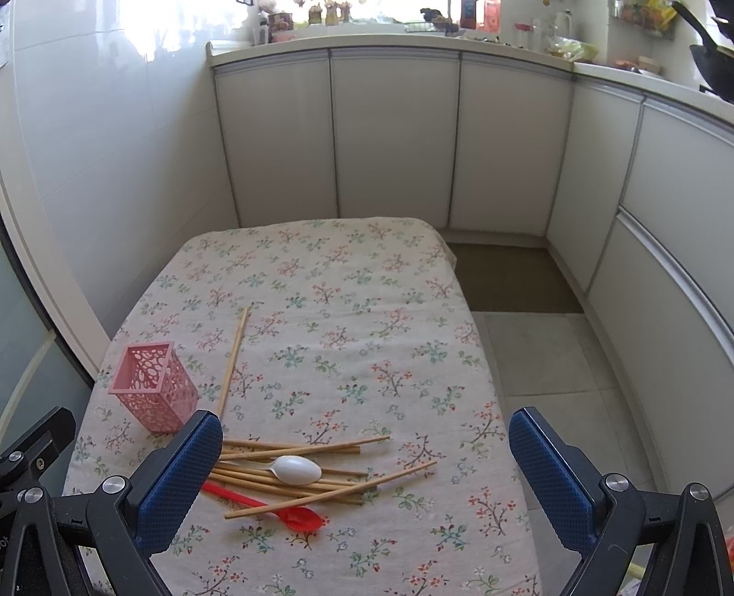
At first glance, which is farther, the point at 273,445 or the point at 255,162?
the point at 255,162

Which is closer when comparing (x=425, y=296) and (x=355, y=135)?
(x=425, y=296)

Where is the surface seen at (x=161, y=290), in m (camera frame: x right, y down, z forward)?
(-0.410, -0.038, 0.589)

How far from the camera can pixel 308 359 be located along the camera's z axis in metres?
0.472

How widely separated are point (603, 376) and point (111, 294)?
1.261 meters

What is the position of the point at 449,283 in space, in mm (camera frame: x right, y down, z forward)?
(144, -46, 600)

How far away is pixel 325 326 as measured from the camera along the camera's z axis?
1.733 feet

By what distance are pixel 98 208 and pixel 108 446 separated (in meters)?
0.477

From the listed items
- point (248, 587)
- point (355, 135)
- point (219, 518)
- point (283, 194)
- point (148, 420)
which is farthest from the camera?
point (283, 194)

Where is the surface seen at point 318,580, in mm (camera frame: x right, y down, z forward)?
(-49, 266, 256)

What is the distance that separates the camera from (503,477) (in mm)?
334

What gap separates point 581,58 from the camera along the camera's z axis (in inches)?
32.44

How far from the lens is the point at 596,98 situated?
0.703 meters

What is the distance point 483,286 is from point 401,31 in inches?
45.41

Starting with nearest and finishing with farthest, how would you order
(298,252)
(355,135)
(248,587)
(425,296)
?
(248,587), (425,296), (298,252), (355,135)

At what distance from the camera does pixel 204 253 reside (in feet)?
2.284

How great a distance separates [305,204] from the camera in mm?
1176

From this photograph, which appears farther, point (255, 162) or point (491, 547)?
point (255, 162)

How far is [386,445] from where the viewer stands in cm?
37.5

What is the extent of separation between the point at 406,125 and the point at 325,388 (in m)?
0.892

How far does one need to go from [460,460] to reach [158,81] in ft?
3.358

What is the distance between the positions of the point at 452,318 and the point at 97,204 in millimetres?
724

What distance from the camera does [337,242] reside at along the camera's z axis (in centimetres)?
70.0
